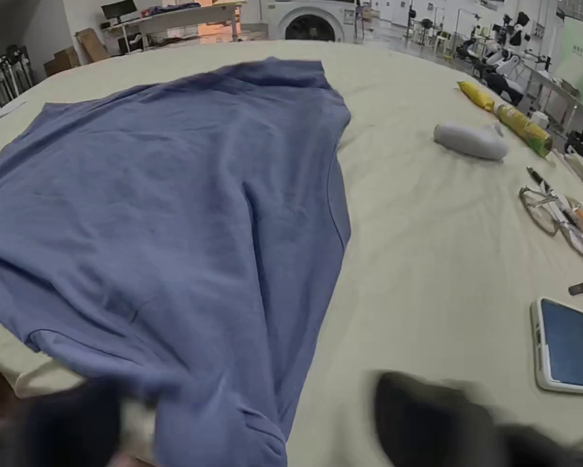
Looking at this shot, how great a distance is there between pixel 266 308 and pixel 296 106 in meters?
0.290

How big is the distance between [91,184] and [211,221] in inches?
6.58

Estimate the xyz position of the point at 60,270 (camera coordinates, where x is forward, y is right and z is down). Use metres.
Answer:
(0.164, -0.186, 0.028)

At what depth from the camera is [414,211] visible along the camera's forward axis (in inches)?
9.33

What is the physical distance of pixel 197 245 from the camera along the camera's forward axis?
0.192 m

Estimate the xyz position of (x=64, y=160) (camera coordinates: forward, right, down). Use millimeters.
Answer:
(278, -308, -109)

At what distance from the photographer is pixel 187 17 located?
1.389 meters

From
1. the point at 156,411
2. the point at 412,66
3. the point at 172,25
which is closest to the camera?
the point at 156,411

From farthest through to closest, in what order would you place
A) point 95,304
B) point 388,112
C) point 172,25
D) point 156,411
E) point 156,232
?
point 172,25 → point 388,112 → point 156,232 → point 95,304 → point 156,411

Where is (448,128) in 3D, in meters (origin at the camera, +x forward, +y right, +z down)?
(0.321, 0.219, -0.143)

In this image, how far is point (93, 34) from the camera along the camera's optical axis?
339.1 cm

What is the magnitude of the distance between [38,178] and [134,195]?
0.651ft

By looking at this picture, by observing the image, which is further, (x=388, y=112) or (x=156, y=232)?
(x=388, y=112)

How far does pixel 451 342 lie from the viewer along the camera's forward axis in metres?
0.155

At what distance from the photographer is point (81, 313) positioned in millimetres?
147

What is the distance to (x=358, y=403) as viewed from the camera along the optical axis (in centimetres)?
13.1

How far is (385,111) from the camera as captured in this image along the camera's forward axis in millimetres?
388

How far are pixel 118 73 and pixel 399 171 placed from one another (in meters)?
0.834

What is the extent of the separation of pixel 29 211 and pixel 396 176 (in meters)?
0.417

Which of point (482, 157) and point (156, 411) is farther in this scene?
point (482, 157)

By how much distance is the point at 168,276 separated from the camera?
16.5 centimetres

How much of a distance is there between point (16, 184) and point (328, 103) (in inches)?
18.24

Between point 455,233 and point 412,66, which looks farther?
point 412,66
